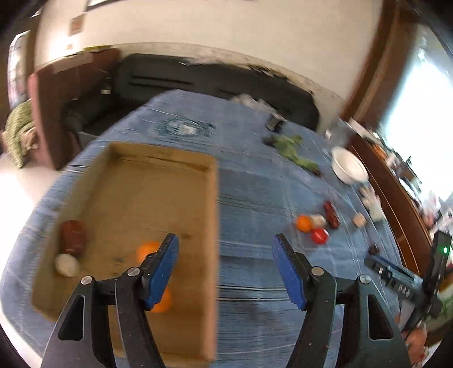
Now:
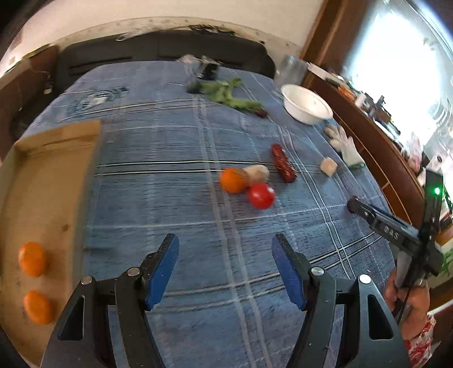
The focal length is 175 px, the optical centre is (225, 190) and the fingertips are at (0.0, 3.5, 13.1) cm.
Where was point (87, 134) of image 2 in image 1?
[200, 165]
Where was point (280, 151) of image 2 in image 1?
[329, 205]
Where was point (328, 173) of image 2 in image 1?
[358, 225]
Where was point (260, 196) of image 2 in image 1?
[319, 236]
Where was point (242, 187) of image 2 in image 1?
[310, 228]
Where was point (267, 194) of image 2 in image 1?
[324, 235]
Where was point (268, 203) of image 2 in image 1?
[323, 241]
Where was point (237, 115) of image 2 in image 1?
[302, 173]
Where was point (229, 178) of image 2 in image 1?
[302, 221]
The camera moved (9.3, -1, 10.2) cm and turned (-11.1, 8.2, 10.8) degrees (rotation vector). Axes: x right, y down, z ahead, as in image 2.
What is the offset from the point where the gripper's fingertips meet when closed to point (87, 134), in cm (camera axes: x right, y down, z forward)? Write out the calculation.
Match in image 1: (200, 165)
Lens distortion: too large to triangulate
Depth by eye ~ 18.3 cm
Right of the camera ~ -20.0 cm
Down from the camera ~ -8.1 cm
Offset = (right, down, depth) - fingertips = (-20.0, -8.1, 18.3) - (0.0, 3.5, 13.1) = (-20.0, -11.6, 5.2) cm
Between the fingers? no
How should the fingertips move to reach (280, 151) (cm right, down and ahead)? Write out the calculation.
Match in image 1: (329, 205)
Lens distortion: too large to triangulate
Depth by eye ~ 26.5 cm
Right of the camera ~ 8.7 cm
Down from the camera ~ -6.4 cm
Offset = (right, down, depth) - fingertips = (8.7, -6.4, 26.5) - (0.0, 3.5, 13.1) = (8.7, -9.9, 13.4) cm
Between the fingers? no
